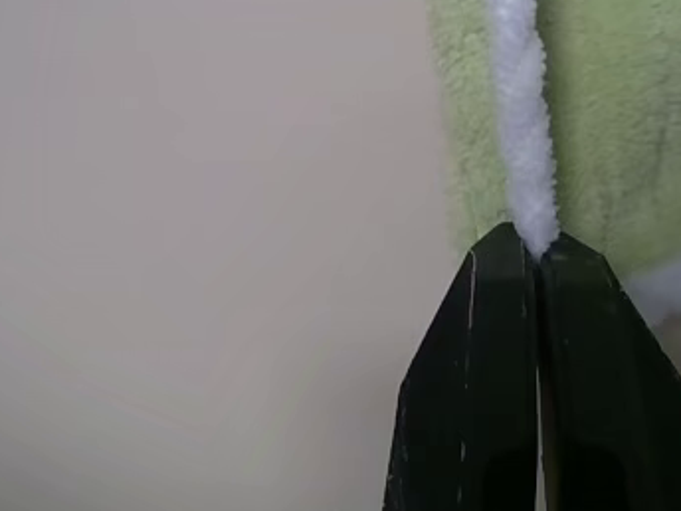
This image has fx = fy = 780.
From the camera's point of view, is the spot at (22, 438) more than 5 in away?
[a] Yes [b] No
a
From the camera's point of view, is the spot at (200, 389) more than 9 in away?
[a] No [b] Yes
a
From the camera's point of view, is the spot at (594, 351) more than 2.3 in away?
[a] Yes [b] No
a
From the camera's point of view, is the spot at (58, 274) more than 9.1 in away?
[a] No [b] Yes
a
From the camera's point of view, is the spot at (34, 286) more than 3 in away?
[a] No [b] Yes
b
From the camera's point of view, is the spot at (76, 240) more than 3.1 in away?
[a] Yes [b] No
a
